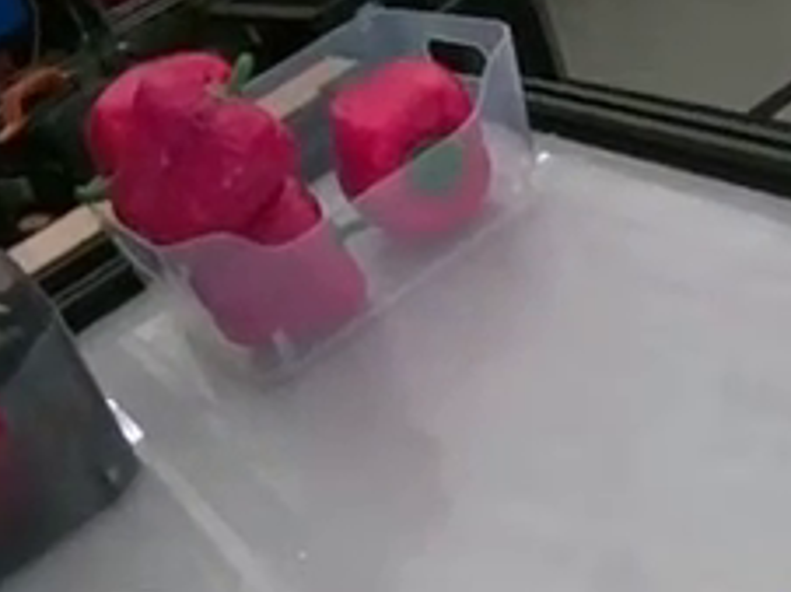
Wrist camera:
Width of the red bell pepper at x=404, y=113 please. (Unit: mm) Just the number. 68
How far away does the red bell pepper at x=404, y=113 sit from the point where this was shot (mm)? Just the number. 523
